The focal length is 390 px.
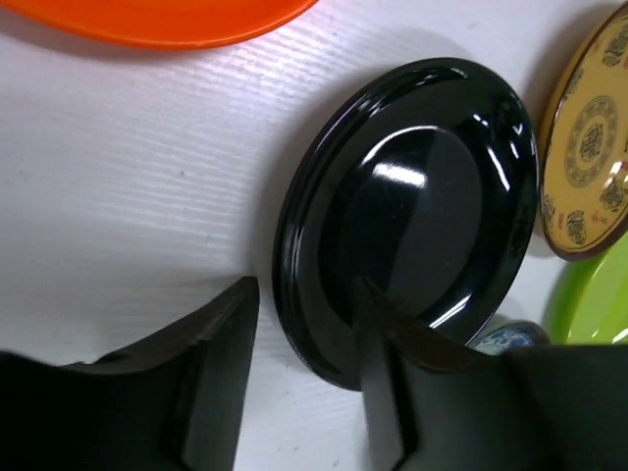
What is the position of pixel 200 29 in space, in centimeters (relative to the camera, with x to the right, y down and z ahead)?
(-3.1, -5.7, 10.3)

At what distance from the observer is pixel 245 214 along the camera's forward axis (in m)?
0.140

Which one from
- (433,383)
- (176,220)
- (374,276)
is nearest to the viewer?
(433,383)

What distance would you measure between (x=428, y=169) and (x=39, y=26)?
0.141 meters

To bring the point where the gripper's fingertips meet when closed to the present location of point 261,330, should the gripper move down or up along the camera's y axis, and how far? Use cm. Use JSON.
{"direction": "down", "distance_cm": 2.1}

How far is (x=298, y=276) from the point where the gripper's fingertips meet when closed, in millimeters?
3

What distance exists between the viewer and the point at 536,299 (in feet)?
0.876

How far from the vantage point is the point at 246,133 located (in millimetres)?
131

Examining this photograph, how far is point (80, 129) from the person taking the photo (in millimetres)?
108

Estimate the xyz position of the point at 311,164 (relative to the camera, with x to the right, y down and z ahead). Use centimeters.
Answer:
(-0.2, -2.7, 13.4)

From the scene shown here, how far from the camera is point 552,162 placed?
0.215m

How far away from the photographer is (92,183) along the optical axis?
113 mm

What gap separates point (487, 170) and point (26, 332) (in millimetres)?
194

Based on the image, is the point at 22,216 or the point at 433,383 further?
the point at 22,216

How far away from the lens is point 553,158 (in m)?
0.215

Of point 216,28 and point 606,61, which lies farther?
point 606,61

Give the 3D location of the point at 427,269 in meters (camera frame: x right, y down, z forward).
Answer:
(0.054, 0.014, 0.186)

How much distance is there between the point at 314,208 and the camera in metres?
0.141

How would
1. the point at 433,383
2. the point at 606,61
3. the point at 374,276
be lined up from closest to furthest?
the point at 433,383, the point at 374,276, the point at 606,61

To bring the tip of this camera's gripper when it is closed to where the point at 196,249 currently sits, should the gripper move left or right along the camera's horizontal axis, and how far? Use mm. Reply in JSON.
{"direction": "left", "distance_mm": 37}

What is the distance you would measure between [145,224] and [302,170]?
0.055 metres

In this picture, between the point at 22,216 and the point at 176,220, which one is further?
the point at 176,220

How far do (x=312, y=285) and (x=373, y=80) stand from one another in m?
0.079

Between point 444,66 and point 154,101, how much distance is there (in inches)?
4.04

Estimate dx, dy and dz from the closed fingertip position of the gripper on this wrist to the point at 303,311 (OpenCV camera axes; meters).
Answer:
(0.001, 0.012, 0.005)

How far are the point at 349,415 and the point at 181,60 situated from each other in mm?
185

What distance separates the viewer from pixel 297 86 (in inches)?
5.30
